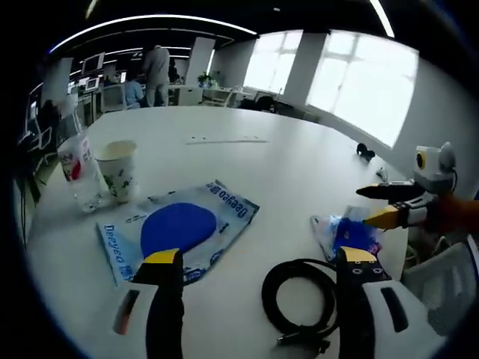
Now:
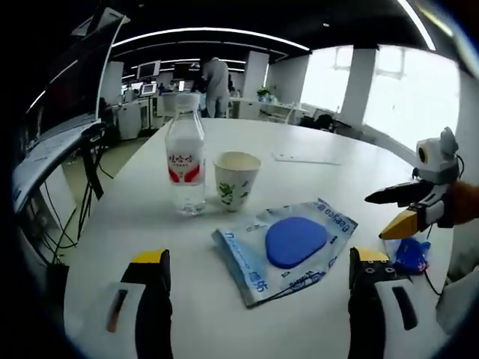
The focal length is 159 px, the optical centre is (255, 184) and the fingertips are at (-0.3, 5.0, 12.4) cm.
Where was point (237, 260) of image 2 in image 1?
[109, 254]
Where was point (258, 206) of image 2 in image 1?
[147, 195]
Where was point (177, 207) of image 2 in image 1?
[79, 205]
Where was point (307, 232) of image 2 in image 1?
[191, 220]
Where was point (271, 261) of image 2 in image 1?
[144, 255]
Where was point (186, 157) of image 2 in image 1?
[68, 155]
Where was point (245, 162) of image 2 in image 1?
[119, 150]
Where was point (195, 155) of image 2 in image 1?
[75, 153]
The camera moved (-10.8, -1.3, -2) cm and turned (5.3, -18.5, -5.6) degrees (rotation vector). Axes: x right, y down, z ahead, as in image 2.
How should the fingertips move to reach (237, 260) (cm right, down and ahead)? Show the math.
Same point in image 1: (109, 254)
Lens distortion: too large to triangulate
Estimated depth ~ 16.6 cm
Right of the camera ~ -2.0 cm
Down from the camera ~ 8.8 cm
From the fingertips = (right, down, depth) - fingertips = (-2.0, 8.8, 16.6) - (-0.3, 5.0, 12.4) = (-1.7, 3.8, 4.2) cm
Between the fingers? no
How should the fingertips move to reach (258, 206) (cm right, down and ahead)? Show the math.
Same point in image 1: (147, 195)
Lens distortion: too large to triangulate
Estimated depth ~ 28.0 cm
Right of the camera = (x - centre x) * depth / focal length = (258 - 255) * 28.0 / 159 = 0.5 cm
Down from the camera = (y - centre y) * depth / focal length = (206 - 184) * 28.0 / 159 = 3.9 cm
From the fingertips = (right, down, depth) - fingertips = (0.5, 3.9, 28.0) - (-0.3, 5.0, 12.4) = (0.8, -1.1, 15.6) cm
Between the fingers? no
